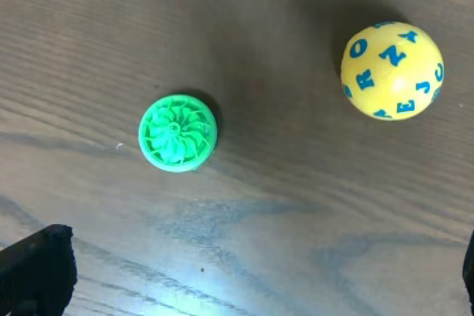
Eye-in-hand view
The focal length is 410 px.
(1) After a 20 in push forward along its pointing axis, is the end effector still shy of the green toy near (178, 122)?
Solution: Nope
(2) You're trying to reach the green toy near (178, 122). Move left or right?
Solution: left
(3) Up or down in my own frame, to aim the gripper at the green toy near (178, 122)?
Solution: Down
